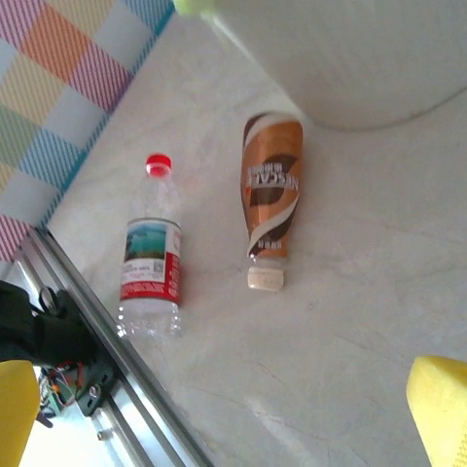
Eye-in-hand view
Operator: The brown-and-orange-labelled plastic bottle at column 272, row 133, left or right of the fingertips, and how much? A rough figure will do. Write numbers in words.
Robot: right by five centimetres
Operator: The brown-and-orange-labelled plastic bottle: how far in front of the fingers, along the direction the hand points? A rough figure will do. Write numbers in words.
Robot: twenty-nine centimetres
